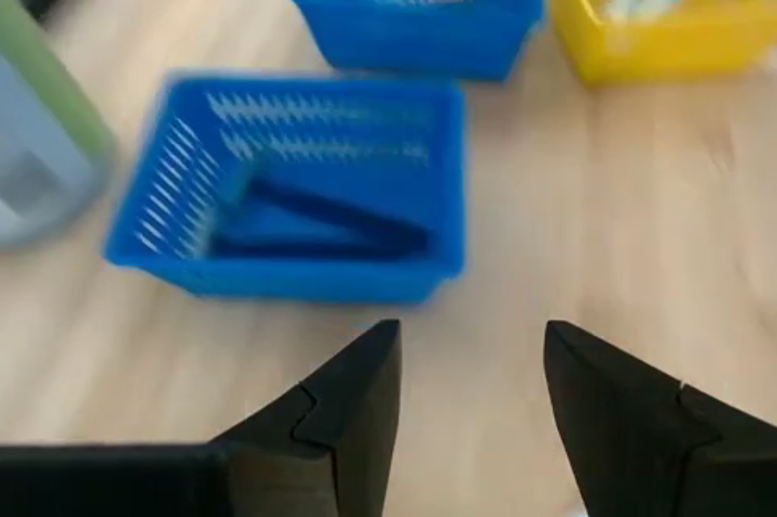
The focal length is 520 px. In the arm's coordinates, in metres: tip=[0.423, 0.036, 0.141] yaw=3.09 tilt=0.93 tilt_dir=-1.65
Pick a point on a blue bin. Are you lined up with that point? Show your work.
Blue bin: at (354, 141)
Spot straight below the gripper: (443, 479)
Gap right in the image ≈ -0.049 m
Gap up in the image ≈ 0.174 m
Image right, in the arm's axes = (cos(yaw), sin(yaw)) = (cos(3.09), sin(3.09)) = (-0.999, 0.052)
Image up, in the arm's axes = (-sin(yaw), cos(yaw)) = (-0.052, -0.999)
Move = gap right * image right + gap up * image up = -0.049 * (-0.999, 0.052) + 0.174 * (-0.052, -0.999) = (0.040, -0.176) m
Target = tip + move = (0.423, 0.036) + (0.040, -0.176) = (0.463, -0.140) m
Distance to move = sqrt(0.040^2 + (-0.176)^2) = 0.180 m
Lined up (within 0.02 m)? 0.180 >= 0.02, so no
